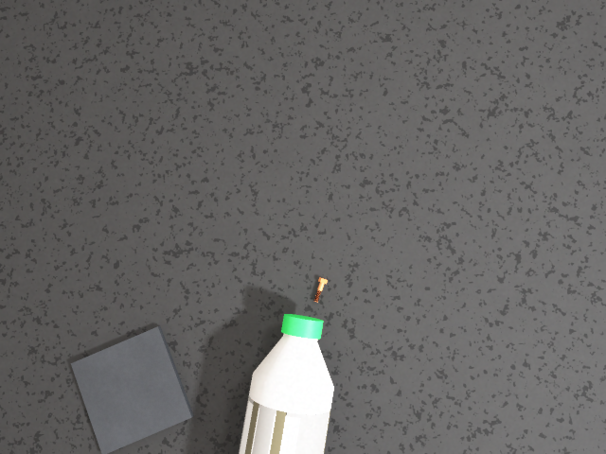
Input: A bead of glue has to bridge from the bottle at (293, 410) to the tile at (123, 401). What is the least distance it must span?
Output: about 0.049 metres
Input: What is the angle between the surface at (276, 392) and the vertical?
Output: about 73 degrees
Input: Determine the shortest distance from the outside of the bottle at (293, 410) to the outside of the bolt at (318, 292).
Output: about 0.017 metres
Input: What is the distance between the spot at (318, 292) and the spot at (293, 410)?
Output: about 0.097 metres
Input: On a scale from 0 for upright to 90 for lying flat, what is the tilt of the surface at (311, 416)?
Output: about 55 degrees
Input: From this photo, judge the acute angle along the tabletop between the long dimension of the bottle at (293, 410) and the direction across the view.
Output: about 80 degrees
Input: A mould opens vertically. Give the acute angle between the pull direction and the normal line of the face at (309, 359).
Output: about 41 degrees
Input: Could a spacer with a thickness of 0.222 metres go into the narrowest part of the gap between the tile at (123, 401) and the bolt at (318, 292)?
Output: no
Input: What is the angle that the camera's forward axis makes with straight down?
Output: about 7 degrees
